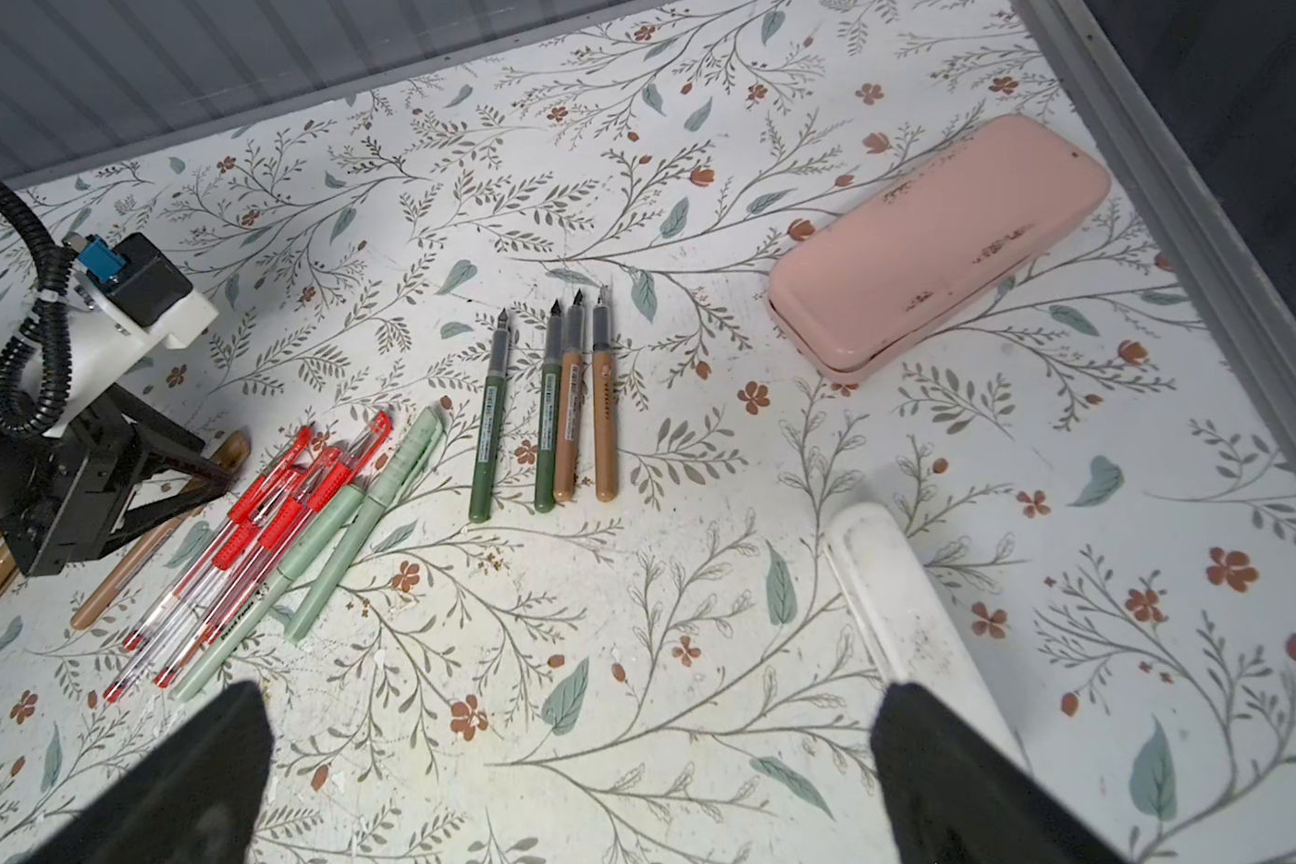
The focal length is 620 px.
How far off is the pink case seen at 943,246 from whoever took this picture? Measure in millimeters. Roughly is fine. 310 mm
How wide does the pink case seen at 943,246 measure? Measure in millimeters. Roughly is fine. 70 mm
